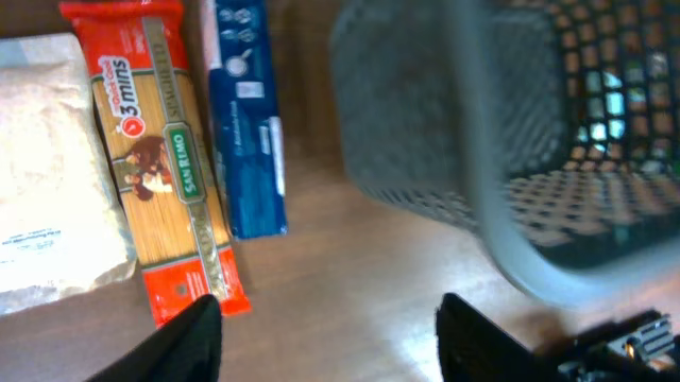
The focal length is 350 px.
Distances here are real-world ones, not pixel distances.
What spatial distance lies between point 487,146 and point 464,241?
0.367m

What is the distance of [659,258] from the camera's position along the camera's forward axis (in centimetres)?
18.6

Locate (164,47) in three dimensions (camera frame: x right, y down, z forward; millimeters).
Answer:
(-170, -139, 329)

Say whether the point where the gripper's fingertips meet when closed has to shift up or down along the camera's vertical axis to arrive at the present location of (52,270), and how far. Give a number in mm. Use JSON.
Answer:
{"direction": "down", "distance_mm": 38}

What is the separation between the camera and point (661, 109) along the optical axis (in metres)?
0.394

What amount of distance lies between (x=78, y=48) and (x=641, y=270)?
1.480ft

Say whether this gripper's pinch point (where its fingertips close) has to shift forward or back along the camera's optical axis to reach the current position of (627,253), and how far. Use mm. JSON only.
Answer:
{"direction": "forward", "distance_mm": 91}

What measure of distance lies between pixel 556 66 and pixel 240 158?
473 millimetres

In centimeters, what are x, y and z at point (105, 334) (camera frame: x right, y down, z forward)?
(-23.1, 14.1, 33.6)

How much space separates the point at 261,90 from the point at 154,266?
0.641 feet

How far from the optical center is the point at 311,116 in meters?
0.409

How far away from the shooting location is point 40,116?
0.301 m

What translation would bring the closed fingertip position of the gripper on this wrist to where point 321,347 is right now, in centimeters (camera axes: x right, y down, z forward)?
(-2.2, 15.3, 31.6)

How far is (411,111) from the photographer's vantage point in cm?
23.1

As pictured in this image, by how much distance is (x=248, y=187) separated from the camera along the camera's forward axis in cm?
31.1

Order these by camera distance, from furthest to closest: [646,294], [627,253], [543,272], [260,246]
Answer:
[646,294] > [260,246] > [627,253] > [543,272]

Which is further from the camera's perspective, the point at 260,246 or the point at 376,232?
the point at 376,232

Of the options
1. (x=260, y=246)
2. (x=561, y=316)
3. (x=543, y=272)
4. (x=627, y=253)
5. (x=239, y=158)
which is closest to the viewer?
(x=543, y=272)

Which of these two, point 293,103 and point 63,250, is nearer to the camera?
point 63,250

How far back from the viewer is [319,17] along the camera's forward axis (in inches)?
16.28

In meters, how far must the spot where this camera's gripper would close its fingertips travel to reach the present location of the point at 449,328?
0.030

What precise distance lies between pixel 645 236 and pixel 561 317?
42.3 cm

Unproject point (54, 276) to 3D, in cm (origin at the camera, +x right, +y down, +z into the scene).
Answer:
(-26.1, 7.7, 31.2)

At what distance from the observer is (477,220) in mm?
147

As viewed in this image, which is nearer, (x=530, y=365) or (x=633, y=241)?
(x=530, y=365)

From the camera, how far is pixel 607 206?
27.1 cm

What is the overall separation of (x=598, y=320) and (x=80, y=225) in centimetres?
75.2
